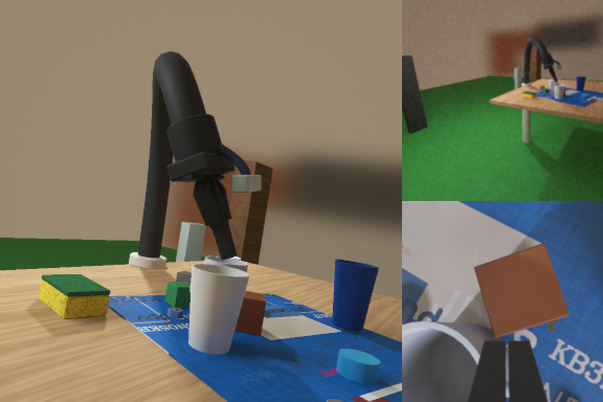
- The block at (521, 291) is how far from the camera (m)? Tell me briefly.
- 0.141 m or so.
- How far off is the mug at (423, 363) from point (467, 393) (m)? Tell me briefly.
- Straight line: 0.042 m.
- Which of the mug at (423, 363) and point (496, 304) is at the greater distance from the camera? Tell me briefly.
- The farther one is the mug at (423, 363).
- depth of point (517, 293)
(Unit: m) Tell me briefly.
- Its depth is about 0.141 m.
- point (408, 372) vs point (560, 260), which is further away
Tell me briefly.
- The farther one is point (560, 260).
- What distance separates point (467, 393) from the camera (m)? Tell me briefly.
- The depth is 0.182 m.
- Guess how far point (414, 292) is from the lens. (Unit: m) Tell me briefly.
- It's 0.202 m away.
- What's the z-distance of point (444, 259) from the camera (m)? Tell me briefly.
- The camera is 0.201 m from point (444, 259).
